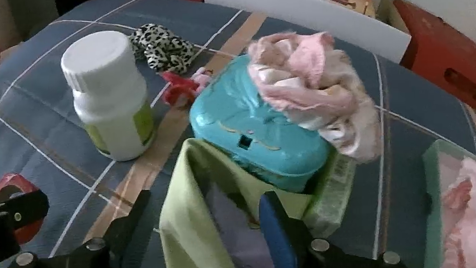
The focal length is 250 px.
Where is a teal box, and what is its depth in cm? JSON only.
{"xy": [254, 136], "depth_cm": 12.8}
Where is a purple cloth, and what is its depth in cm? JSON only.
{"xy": [250, 267], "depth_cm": 11.7}
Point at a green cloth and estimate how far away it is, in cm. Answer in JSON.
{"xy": [193, 209], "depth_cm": 12.3}
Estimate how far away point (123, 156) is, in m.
0.21
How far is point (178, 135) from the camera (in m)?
0.23
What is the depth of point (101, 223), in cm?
17.8
